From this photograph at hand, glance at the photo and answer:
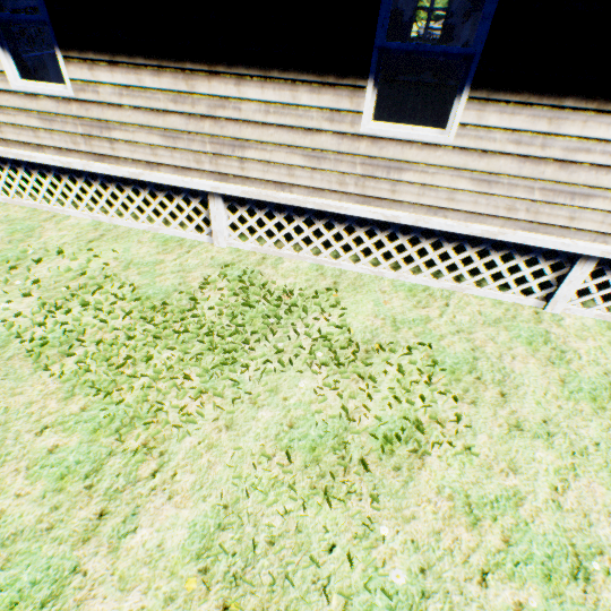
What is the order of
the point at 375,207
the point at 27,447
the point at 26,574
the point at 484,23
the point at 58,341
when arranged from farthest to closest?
the point at 375,207 > the point at 58,341 > the point at 484,23 > the point at 27,447 > the point at 26,574

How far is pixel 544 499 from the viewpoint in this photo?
323 centimetres

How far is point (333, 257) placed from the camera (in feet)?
19.6

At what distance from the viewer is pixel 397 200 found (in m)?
4.81

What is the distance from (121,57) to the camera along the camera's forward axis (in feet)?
14.9

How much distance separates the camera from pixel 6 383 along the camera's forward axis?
366cm

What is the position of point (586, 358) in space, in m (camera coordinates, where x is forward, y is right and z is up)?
(4.62, 3.43, -0.66)

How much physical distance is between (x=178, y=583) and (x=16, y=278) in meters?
4.72

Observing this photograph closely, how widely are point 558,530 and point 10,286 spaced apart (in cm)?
680

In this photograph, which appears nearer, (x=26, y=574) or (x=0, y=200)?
(x=26, y=574)

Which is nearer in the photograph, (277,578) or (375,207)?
(277,578)

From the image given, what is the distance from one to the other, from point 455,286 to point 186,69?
15.0 ft

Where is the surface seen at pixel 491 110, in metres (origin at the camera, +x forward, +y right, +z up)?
(4.00, 1.92, 2.02)

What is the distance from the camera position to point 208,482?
3066 millimetres

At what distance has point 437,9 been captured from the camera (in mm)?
11423

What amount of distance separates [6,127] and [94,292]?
3255 millimetres

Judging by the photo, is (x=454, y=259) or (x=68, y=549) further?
(x=454, y=259)

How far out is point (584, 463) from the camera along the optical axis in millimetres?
3530

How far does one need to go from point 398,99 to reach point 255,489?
10697 millimetres

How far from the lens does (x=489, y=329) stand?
4.89 m

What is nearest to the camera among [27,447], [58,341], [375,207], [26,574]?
[26,574]

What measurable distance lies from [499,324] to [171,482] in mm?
4424

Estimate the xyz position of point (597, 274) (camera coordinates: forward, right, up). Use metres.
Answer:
(6.10, 4.65, 0.48)
